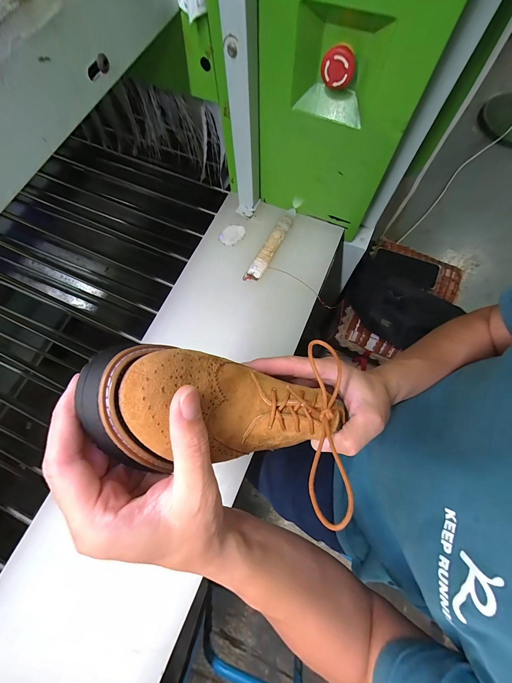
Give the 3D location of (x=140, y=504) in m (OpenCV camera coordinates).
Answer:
(-0.071, 0.099, 0.166)

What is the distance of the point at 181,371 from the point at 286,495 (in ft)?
1.302

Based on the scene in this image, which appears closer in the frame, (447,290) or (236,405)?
(236,405)

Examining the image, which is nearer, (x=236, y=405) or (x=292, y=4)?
(x=236, y=405)

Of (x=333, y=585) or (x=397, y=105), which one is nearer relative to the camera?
(x=333, y=585)

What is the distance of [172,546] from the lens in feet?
0.564

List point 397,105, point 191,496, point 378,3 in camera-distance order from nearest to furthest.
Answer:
point 191,496
point 378,3
point 397,105

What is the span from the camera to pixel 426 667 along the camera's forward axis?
213 mm

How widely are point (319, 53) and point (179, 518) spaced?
0.496 metres

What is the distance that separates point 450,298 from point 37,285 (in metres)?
1.161

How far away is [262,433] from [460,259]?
155.4 centimetres

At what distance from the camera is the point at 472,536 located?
206 mm

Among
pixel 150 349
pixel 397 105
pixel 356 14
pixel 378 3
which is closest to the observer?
pixel 150 349

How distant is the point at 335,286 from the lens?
2.614ft

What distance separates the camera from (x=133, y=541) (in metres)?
0.159

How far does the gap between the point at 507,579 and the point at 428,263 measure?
699 mm

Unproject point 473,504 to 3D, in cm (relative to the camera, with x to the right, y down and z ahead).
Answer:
(17.0, 12.7, 21.3)

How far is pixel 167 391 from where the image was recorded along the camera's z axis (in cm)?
16.8

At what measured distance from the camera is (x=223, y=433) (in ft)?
0.683

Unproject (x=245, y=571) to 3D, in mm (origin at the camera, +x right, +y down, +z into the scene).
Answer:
(-8, 179, 212)

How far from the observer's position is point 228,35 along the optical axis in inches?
11.83

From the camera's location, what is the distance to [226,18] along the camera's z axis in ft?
0.942

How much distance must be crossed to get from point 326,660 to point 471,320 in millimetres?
413
